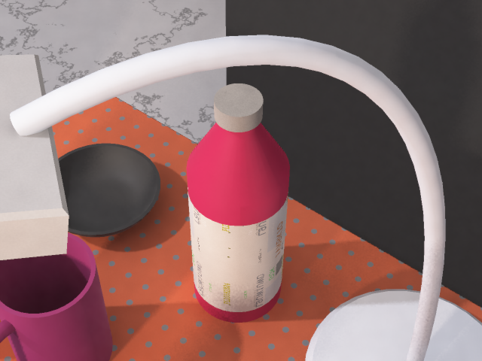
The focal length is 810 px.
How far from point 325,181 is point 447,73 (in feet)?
0.924

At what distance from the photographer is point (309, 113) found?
1.000 meters

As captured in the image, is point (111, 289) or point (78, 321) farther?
point (111, 289)

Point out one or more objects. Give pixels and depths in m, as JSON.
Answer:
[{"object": "bottle", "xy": [238, 209], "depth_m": 0.515}]

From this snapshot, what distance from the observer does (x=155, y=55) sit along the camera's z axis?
298mm

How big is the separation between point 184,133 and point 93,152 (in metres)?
0.924

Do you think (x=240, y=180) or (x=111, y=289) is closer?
(x=240, y=180)

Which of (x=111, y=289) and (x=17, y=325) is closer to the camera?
(x=17, y=325)

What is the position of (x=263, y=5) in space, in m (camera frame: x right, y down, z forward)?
(0.026, -0.203, 0.936)

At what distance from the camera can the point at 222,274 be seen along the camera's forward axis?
1.876ft

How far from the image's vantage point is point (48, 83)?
1726mm

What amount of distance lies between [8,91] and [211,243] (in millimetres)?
256

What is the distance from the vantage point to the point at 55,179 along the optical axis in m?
0.289

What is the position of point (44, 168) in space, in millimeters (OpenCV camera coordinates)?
(-71, -4, 291)

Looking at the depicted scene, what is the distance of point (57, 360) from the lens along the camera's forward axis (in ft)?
1.790

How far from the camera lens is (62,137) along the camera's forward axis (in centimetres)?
74.8

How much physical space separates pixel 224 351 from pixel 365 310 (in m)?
0.109

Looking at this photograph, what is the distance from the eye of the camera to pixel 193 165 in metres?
0.525
